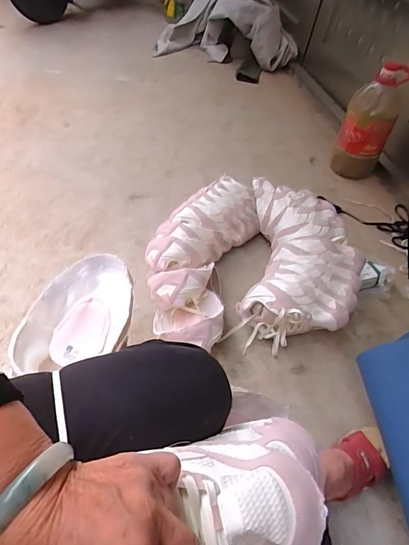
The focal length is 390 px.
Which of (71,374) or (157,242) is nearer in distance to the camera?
(71,374)

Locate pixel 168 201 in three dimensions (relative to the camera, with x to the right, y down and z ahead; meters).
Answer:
(-0.106, -0.210, 1.139)

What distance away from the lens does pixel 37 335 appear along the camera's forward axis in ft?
1.998

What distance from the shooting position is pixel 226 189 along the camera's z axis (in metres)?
1.010

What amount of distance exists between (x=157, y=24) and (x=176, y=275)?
179.3 cm

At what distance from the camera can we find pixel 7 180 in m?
1.213

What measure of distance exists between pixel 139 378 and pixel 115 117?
131.7 cm

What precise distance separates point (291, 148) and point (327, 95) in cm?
53.3

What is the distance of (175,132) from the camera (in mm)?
1415

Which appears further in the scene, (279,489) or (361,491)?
(361,491)

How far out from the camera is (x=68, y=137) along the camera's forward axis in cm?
136.2

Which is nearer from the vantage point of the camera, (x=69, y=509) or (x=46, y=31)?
(x=69, y=509)

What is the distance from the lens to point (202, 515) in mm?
266

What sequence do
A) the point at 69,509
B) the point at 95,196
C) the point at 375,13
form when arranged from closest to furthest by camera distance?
the point at 69,509 < the point at 95,196 < the point at 375,13

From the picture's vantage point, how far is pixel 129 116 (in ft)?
4.814

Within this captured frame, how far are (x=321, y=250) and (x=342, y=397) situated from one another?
314 millimetres

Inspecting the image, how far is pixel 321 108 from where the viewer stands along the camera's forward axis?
5.144ft

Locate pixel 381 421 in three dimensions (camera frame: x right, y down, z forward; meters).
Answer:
(0.291, 0.245, 0.647)

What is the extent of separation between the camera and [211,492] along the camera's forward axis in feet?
0.908

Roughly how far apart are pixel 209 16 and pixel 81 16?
88.4 centimetres

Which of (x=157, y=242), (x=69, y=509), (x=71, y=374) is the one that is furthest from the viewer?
(x=157, y=242)

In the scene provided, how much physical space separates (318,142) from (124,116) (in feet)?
2.375

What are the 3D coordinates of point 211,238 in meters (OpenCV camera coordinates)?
(0.016, -0.081, 0.934)
